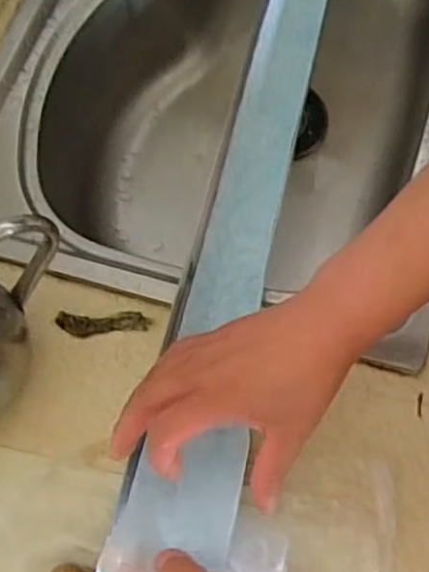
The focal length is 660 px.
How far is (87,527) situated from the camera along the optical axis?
459 millimetres

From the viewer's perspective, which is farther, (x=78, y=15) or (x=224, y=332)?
(x=78, y=15)

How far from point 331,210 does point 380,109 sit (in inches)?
6.26

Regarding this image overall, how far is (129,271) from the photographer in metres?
0.538

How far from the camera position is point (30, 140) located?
0.609 meters

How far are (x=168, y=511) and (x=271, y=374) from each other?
108 millimetres

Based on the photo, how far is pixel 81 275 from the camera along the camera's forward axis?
527mm

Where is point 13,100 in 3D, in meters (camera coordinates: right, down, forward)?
(-0.179, -0.170, 0.612)

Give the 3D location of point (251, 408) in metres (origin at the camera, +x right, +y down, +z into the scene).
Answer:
(0.021, 0.064, 0.363)

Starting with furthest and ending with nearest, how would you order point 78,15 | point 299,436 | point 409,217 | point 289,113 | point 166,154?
point 166,154, point 78,15, point 289,113, point 299,436, point 409,217

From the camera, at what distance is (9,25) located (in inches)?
24.89

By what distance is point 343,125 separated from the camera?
77.6 centimetres

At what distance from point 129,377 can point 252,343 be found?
16.4 cm

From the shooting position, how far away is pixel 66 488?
1.546 feet

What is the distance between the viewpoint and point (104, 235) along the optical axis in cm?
71.9

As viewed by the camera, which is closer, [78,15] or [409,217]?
[409,217]

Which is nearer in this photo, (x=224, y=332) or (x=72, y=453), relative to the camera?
(x=224, y=332)

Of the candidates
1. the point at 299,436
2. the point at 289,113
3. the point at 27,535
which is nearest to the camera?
the point at 299,436

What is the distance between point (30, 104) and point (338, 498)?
1.410 ft

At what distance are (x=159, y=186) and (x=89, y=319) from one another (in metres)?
0.278

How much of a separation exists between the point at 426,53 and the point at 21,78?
463mm

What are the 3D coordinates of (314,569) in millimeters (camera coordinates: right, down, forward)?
(67, 183, 446)

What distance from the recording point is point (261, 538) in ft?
1.398
